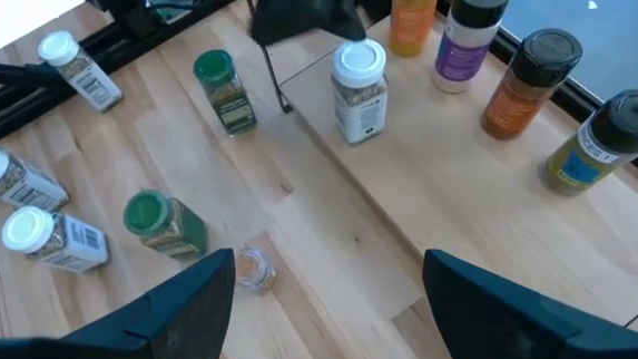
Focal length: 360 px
Suppose the robot is aiming for the white cap near (361, 56) but is positioned above the green-labelled jar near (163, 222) by mistake. To fix this, should it move left or right?
=> right
If rows were numbered upward starting from the bottom edge, which of the green-labelled jar or the white cap near (361, 56) would be in a lower-numbered row?
=> the green-labelled jar
Sliding the green-labelled jar straight sideways out of the frame, which way is the shorter trip, right or left?
=> left
If your eyes travel down the frame, which of the green-labelled jar or the white cap near (361, 56) is the final one they meet?
=> the green-labelled jar
